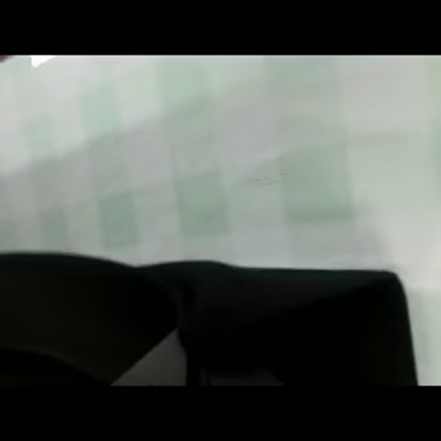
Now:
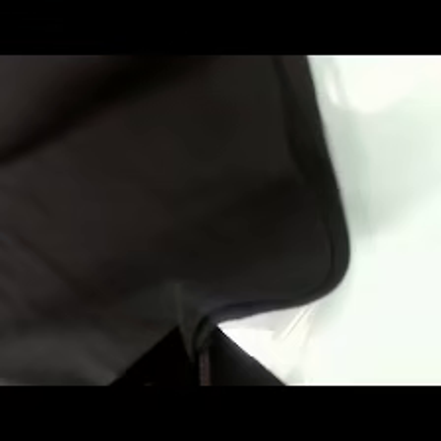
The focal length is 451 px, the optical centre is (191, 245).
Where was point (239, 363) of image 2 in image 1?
on the gripper
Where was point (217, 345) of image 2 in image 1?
on the gripper
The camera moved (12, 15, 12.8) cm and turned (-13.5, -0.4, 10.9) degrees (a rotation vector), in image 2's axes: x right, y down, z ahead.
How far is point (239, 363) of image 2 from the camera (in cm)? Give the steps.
Same point in image 1: it moves with the camera, so can't triangulate
Estimated depth ≈ 14.7 cm
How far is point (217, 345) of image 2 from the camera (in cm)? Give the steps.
Same point in image 1: it moves with the camera, so can't triangulate
Estimated depth ≈ 16.3 cm
